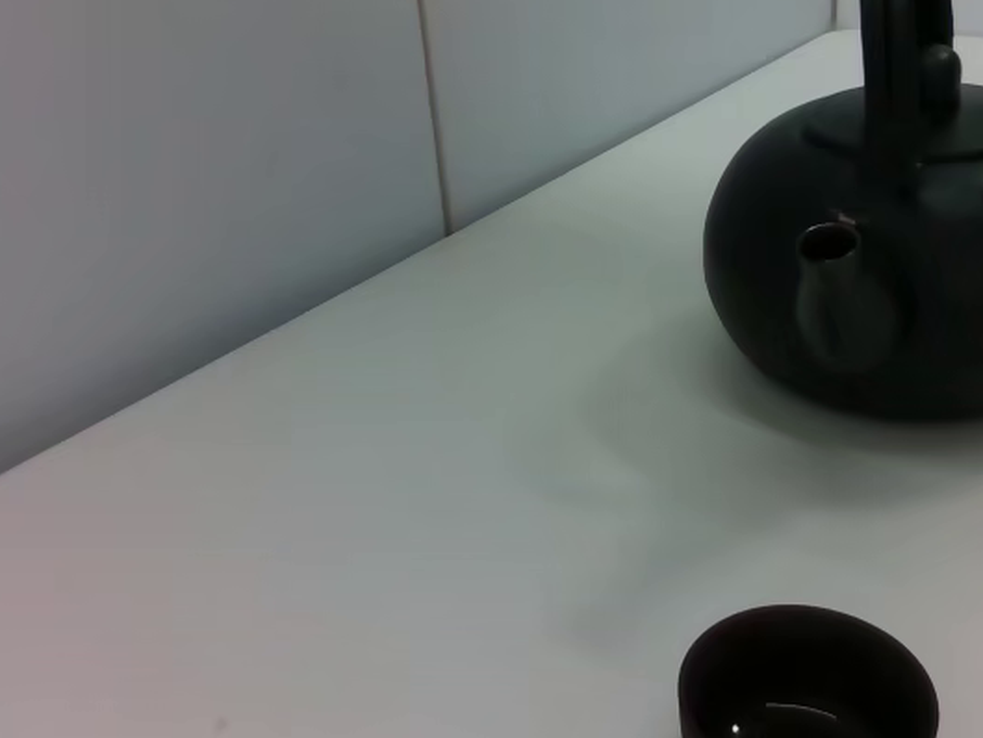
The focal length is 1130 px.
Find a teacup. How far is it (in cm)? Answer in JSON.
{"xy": [807, 690], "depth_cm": 25.8}
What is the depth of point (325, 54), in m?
0.459
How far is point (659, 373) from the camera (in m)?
0.402
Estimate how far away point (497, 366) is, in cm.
41.7
